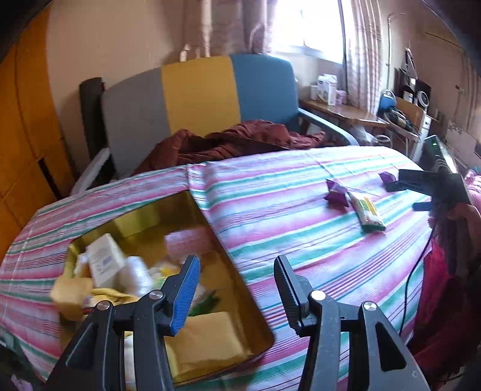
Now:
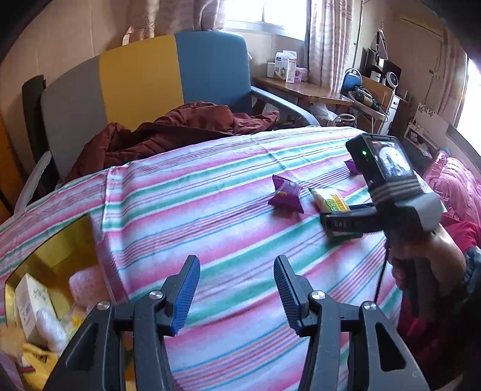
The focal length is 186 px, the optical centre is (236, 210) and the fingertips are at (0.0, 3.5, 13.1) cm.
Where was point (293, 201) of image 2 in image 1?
[342, 198]
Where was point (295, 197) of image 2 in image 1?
[343, 195]
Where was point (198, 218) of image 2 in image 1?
[273, 204]
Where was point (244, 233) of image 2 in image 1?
[309, 216]
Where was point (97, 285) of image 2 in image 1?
[197, 241]
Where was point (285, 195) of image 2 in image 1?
[337, 193]
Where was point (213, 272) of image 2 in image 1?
[288, 239]
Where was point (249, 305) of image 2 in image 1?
[314, 262]
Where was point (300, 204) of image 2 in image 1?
[346, 201]
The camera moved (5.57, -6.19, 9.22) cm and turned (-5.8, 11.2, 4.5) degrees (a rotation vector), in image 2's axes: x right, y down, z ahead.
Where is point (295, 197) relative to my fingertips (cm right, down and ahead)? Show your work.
Match in image 1: (343, 195)
Lens distortion: too large to triangulate
Depth ≈ 27.1 cm
Right of the camera ≈ 8.9 cm
Down from the camera ≈ -2.0 cm
From the fingertips = (right, down, depth) - fingertips = (8.9, -2.0, 27.1) - (0.0, 3.5, 13.1) = (8.9, -5.5, 14.0) cm
Would closing now pinch that exact spot? no
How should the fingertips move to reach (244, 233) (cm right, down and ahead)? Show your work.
Match in image 1: (309, 216)
Lens distortion: small
Without the rotation = (309, 216) rotated by (5.8, -11.2, -4.5) degrees = (269, 193)
Shift in y = 193 - 233 = -40 px
Pixels from centre = 193 - 210 = -17 px
Depth = (focal length · move down - pixels from centre · move ahead) / shift = (186 · (-6.19) - (-17) · 9.22) / (-40) = (-1151.34 - (-156.74)) / (-40) = -994.6 / (-40) = 24.9 cm
Right of the camera = (x - centre x) · depth / focal length = (244 - 236) · 24.9 / 186 = 1.1 cm
Down from the camera = (y - centre y) · depth / focal length = (233 - 210) · 24.9 / 186 = 3.1 cm
From the fingertips = (right, down, depth) - fingertips = (1.1, 3.1, 24.9) - (0.0, 3.5, 13.1) = (1.1, -0.4, 11.8) cm
Would closing now pinch that exact spot? no
